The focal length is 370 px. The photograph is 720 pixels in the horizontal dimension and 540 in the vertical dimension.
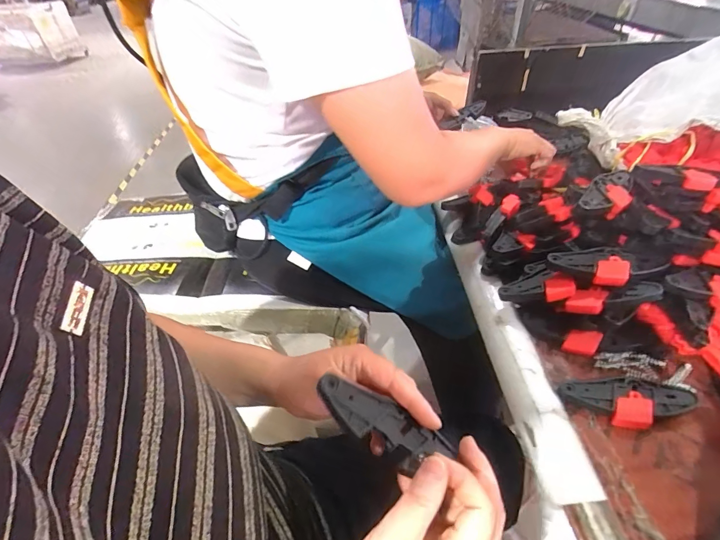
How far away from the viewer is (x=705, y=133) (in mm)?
504

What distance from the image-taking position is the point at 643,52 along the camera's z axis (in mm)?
787

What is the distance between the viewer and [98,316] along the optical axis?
0.20 metres

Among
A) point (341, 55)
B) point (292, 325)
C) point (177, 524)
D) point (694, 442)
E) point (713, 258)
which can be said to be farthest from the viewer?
point (292, 325)

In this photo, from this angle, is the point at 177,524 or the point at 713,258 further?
the point at 713,258

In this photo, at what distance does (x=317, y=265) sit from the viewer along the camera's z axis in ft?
1.73

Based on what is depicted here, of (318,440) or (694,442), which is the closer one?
(694,442)

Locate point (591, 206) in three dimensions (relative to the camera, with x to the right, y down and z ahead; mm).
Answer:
(284, -78, 454)

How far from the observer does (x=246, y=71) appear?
36.6cm

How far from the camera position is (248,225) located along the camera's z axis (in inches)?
30.38

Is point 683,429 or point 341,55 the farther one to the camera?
point 341,55

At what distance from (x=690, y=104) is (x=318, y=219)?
53.5 cm

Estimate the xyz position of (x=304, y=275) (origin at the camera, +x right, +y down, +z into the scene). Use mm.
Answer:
(-82, 8, 547)

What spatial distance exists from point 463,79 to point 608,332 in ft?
6.91

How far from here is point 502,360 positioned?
0.41 meters

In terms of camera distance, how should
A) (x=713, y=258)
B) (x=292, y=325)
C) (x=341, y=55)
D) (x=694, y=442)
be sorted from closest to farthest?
1. (x=694, y=442)
2. (x=713, y=258)
3. (x=341, y=55)
4. (x=292, y=325)

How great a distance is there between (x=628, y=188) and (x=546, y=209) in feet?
0.32

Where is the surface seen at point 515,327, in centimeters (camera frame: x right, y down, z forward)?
(18.6, 6.9, 44.1)

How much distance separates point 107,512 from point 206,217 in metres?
0.43

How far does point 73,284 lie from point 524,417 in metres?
0.39

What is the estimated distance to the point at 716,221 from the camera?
1.355 feet

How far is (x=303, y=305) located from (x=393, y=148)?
0.29m

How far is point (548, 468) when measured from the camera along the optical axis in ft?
1.10
